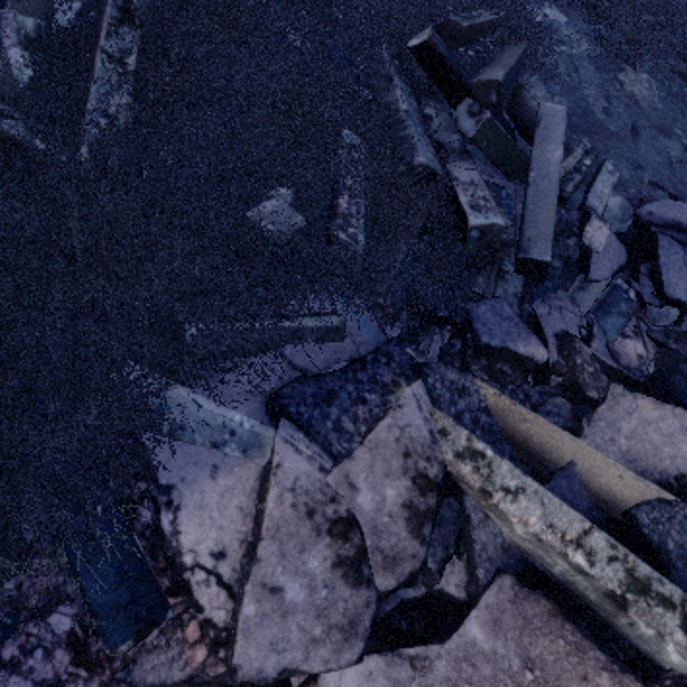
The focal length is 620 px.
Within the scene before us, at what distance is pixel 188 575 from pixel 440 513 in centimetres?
100

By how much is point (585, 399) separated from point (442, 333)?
2.74 feet

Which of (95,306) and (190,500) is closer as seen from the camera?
(95,306)

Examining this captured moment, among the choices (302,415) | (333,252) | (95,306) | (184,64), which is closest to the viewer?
(95,306)

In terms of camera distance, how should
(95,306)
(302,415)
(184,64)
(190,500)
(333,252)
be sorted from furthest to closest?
(184,64)
(333,252)
(302,415)
(190,500)
(95,306)

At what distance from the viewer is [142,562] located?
229 cm

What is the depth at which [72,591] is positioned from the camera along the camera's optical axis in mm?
2066

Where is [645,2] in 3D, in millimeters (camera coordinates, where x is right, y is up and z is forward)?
(2977, 3353, 5435)

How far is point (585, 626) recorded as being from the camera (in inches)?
103

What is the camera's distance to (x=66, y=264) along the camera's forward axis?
2421mm

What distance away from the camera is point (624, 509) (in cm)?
280

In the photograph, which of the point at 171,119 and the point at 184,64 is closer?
the point at 171,119

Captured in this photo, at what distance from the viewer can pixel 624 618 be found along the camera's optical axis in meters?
2.52

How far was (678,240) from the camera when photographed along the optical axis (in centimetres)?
398

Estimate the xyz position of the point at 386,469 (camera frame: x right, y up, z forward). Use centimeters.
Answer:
(18, -48, 259)

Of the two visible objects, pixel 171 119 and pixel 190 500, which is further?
pixel 171 119

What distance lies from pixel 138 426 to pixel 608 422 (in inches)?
80.7

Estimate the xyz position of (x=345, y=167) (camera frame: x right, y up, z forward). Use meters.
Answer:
(0.01, 0.87, 2.92)

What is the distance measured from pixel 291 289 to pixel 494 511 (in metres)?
1.25

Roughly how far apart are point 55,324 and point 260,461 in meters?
0.91

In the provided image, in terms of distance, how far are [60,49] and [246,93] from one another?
0.92 m

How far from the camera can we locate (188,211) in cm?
263

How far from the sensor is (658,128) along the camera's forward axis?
4943 millimetres
